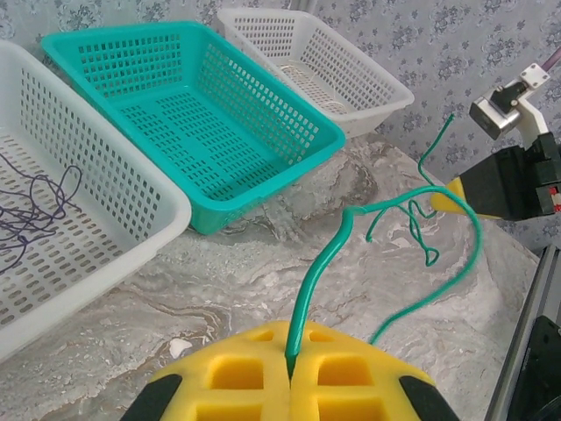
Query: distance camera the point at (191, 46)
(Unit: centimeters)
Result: 59 cm, roughly.
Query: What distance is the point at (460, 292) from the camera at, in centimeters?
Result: Roughly 51 cm from the viewpoint.
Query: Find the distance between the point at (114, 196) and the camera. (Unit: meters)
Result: Maybe 0.38 m.
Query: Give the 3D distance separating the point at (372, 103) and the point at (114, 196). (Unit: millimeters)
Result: Best guess: 541 mm.
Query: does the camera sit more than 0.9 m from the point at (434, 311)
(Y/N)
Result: N
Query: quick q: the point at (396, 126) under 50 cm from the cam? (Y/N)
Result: N
